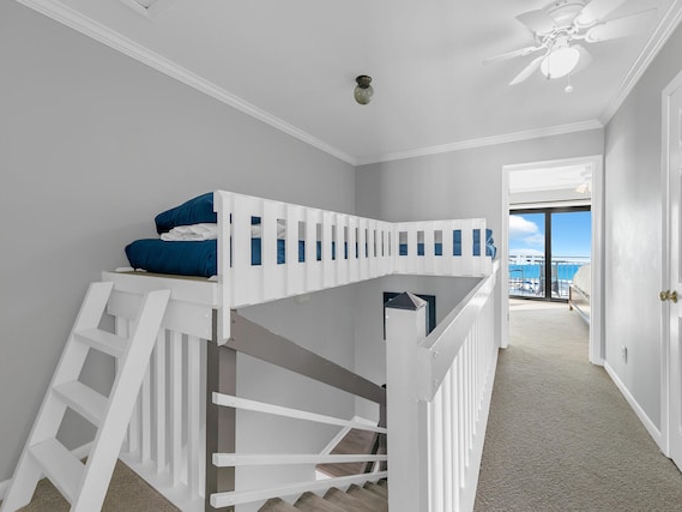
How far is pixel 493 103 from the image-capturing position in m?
2.48

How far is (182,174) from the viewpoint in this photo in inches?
79.1

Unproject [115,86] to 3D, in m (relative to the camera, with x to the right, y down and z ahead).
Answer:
(-1.18, -0.89, 1.69)

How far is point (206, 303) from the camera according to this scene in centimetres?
113

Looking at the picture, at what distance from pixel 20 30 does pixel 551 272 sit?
7.88 meters

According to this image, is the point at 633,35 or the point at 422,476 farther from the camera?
the point at 633,35

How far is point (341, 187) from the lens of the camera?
3765 millimetres

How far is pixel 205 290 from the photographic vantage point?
1131 mm

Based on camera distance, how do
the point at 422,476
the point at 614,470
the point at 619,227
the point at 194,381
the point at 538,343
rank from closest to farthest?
the point at 422,476
the point at 194,381
the point at 614,470
the point at 619,227
the point at 538,343

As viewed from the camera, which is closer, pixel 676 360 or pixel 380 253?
pixel 676 360

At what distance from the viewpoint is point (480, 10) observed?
1.49 meters

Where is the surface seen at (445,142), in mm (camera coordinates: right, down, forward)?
(1135, -1233, 3362)

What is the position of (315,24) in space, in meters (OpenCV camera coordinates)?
(-0.13, -1.20, 1.63)

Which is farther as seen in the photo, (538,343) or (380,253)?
(538,343)

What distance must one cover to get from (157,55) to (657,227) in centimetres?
302

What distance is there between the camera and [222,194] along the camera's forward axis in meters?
1.11

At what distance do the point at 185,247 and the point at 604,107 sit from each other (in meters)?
3.28

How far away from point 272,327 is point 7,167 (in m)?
1.86

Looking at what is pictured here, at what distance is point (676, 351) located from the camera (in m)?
1.49

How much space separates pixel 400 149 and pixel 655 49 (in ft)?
7.16

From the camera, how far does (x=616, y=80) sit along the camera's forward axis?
2117 millimetres

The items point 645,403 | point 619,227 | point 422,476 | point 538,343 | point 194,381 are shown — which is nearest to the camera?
point 422,476

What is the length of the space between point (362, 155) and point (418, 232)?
1426 mm
